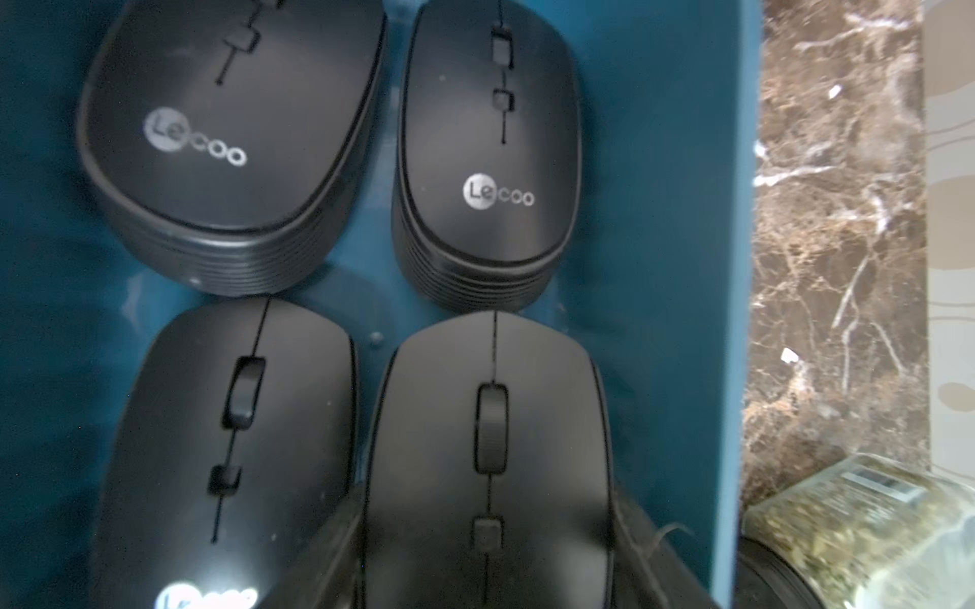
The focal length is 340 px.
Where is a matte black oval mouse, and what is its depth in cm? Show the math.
Pixel: (485, 208)
Edge pixels: (398, 149), (581, 162)
Span in the image = sqrt((581 - 398)^2 + (162 - 149)^2) = 183 px
Physical span: about 5.7 cm
Depth = focal length * physical span / span in the image = 340 * 5.7 / 183 = 10.6 cm
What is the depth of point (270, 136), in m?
0.084
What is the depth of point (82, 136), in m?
0.078
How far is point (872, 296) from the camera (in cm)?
18.2
